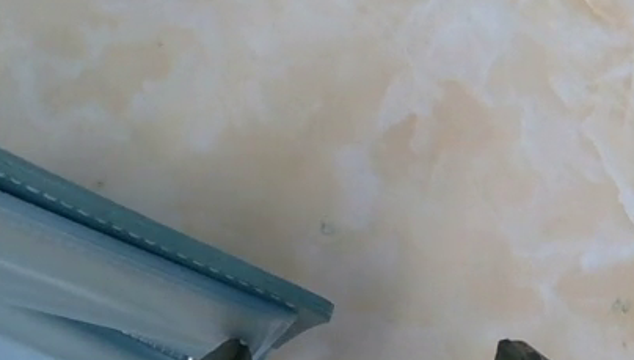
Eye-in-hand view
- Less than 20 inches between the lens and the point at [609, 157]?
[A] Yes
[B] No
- [A]
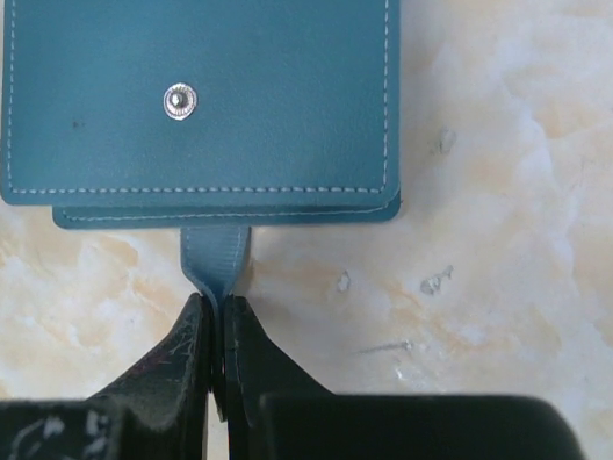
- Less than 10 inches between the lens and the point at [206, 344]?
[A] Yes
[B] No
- [A]
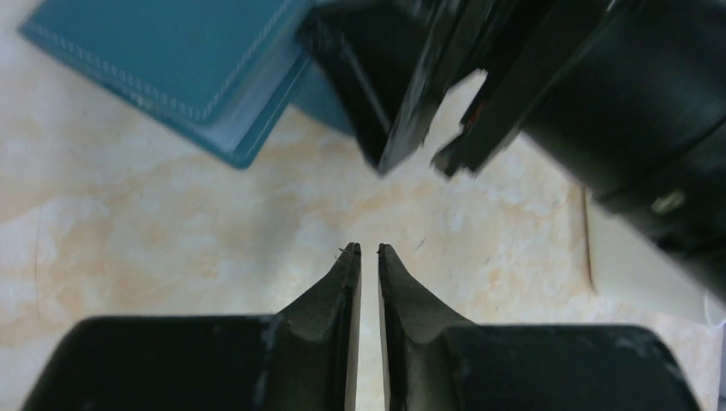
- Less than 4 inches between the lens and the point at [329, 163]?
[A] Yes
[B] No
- [B]
